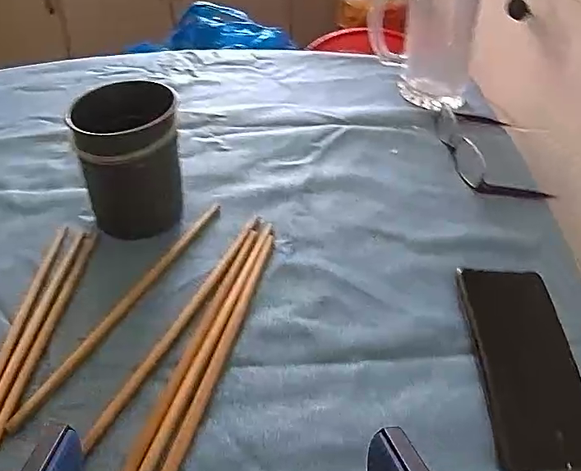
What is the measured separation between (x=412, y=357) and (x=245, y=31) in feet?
2.578

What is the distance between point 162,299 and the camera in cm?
33.4

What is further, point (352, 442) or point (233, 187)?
point (233, 187)

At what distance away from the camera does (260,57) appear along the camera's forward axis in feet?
2.110

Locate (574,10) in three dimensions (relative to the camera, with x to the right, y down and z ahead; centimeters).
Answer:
(37.7, -30.3, 53.8)

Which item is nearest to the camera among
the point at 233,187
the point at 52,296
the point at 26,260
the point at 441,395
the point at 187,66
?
the point at 441,395

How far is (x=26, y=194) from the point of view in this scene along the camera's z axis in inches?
16.51

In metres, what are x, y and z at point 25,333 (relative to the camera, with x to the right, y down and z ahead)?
(-0.175, 0.063, 0.298)

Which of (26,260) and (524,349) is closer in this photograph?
(524,349)

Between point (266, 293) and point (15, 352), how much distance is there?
0.175m

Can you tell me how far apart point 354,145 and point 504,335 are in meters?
0.242

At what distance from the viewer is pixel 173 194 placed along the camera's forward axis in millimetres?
378

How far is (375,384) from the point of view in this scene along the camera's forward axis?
293 mm

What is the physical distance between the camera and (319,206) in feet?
1.359

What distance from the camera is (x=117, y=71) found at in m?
0.613

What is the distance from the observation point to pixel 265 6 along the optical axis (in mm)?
1447

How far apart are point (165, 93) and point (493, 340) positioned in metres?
0.288

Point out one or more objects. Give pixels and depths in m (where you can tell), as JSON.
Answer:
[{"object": "flat black phone", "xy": [529, 372], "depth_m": 0.292}, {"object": "clear glass mug", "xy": [435, 48]}]
